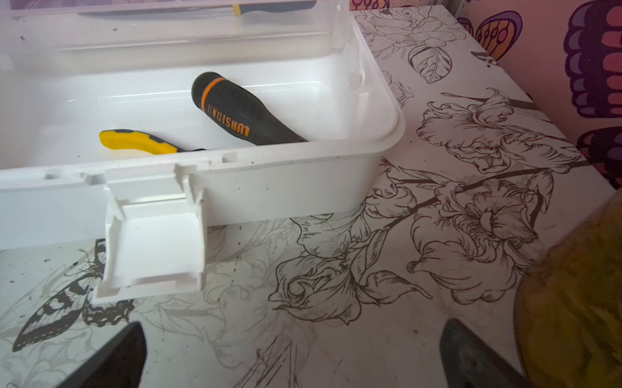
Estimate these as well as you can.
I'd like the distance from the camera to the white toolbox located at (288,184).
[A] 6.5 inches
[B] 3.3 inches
[A] 6.5 inches
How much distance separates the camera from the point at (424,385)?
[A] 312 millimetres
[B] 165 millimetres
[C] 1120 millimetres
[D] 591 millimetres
[B] 165 millimetres
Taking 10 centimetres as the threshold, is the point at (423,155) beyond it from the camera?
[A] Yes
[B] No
[A] Yes
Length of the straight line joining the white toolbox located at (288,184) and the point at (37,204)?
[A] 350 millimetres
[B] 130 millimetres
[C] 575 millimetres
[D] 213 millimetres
[B] 130 millimetres
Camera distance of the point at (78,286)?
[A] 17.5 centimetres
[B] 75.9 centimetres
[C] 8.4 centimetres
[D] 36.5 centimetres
[A] 17.5 centimetres
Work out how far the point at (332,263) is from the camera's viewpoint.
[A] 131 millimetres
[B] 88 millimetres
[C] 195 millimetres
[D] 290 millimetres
[C] 195 millimetres
